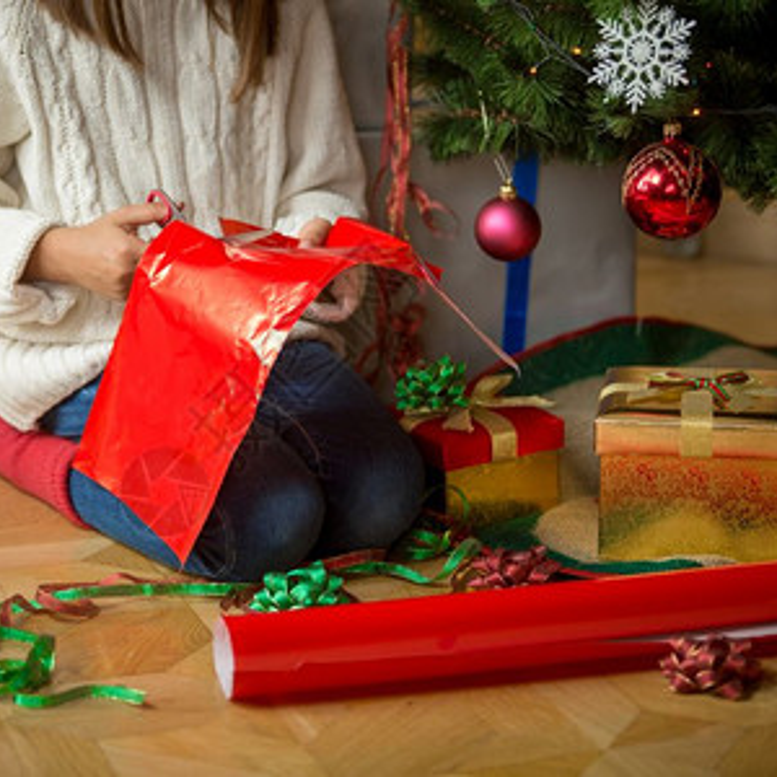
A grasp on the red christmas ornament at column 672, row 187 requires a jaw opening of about 0.09m.
